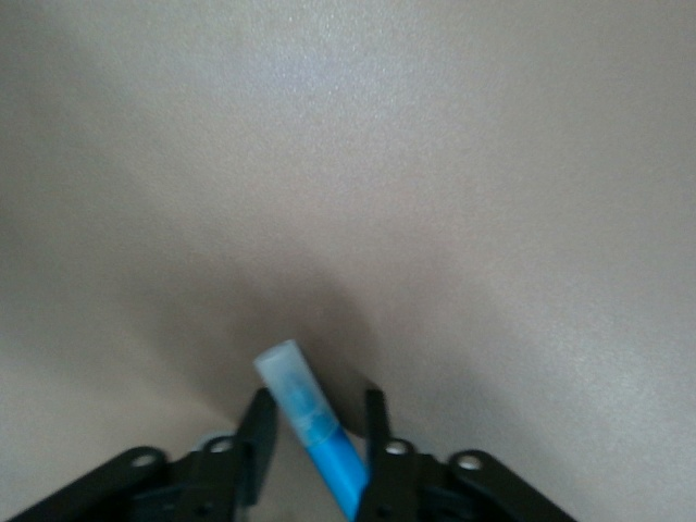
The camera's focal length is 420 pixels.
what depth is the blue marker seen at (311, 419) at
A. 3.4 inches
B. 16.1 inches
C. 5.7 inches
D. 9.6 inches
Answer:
C.
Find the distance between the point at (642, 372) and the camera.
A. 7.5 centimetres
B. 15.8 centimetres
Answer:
B.
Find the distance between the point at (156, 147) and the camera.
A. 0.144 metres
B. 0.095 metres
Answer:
A.
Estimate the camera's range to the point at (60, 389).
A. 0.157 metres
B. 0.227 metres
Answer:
A.
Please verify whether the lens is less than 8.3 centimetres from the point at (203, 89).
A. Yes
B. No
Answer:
B.
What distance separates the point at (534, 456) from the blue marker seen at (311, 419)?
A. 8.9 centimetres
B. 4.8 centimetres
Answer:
A.
